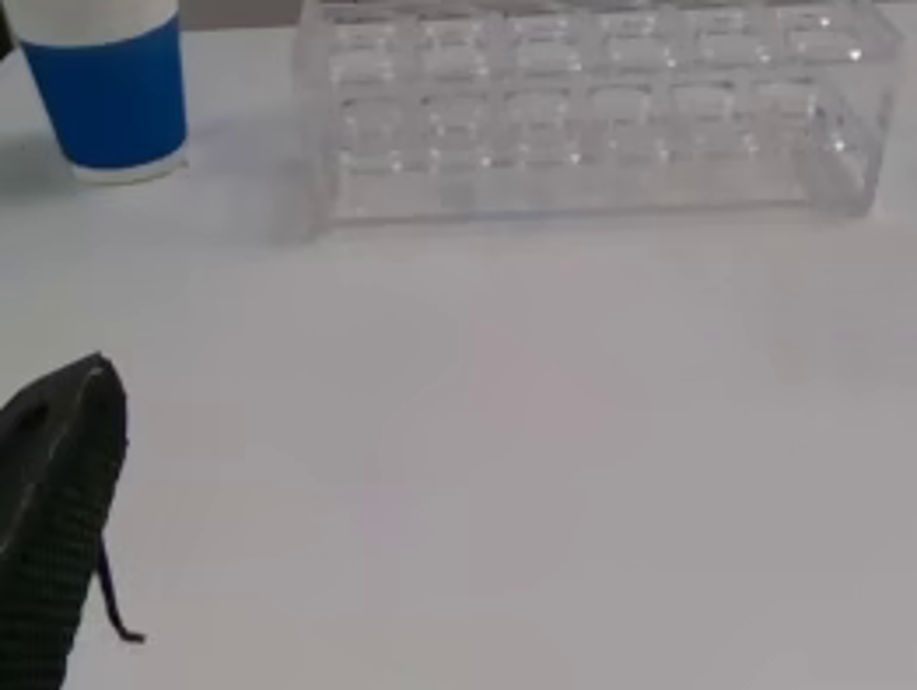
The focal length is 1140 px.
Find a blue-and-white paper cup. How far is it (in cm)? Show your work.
Location: (99, 29)
Opposite edges: (30, 64), (180, 56)
Span in the image = √((180 - 30)² + (64 - 56)²) = 150 px
True span ≈ 6.4 cm
Distance = focal length · true span / span in the image = 1140 · 6.4 / 150 = 48.6 cm
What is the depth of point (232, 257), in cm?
46.9
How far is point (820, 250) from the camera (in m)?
0.454
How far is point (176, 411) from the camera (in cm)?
39.3
